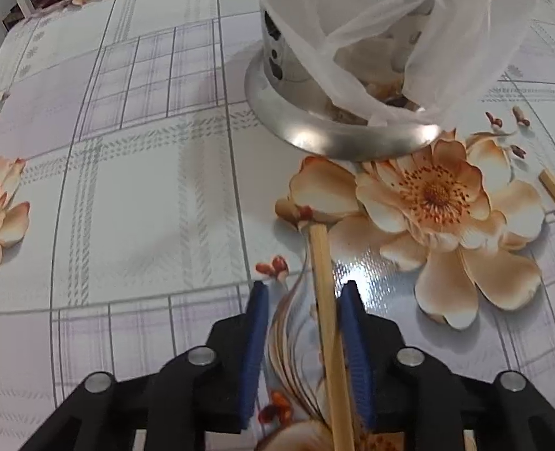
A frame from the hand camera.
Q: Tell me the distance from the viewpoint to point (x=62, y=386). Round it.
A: 5 in
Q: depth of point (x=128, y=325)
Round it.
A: 5 in
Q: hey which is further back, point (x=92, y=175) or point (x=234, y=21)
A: Point (x=234, y=21)
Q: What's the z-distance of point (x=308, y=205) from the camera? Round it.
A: 6 in
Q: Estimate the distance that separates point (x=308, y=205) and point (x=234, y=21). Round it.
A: 6 in
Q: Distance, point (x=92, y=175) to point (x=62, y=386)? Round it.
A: 4 in
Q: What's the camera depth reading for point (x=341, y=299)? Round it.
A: 4 in
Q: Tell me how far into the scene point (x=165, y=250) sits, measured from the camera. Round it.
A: 6 in
